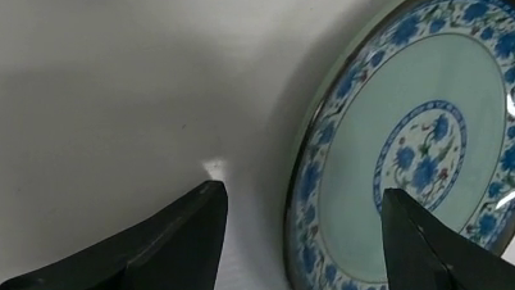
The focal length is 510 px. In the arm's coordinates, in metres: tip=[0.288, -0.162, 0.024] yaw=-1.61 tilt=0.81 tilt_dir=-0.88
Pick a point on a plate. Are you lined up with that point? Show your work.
Plate: pixel (429, 148)
Spot straight below the gripper: (287, 187)
Gap right in the picture: about 0.073 m
Gap up in the picture: about -0.008 m (measured parallel to the ground, though from here the point appears above the landing spot)
Picture right, in the arm's axes = (cos(yaw), sin(yaw)) = (cos(-1.61), sin(-1.61)) = (-0.039, -0.999)
Picture up, in the arm's axes = (-sin(yaw), cos(yaw)) = (0.999, -0.039)
Move = gap right * picture right + gap up * picture up = 0.073 * (-0.039, -0.999) + (-0.008) * (0.999, -0.039) = (-0.011, -0.073) m
Target = tip + move = (0.288, -0.162) + (-0.011, -0.073) = (0.277, -0.235) m
Length of the move = sqrt((-0.011)^2 + (-0.073)^2) = 0.074 m
Lined up (within 0.02 m)? 0.074 >= 0.02, so no
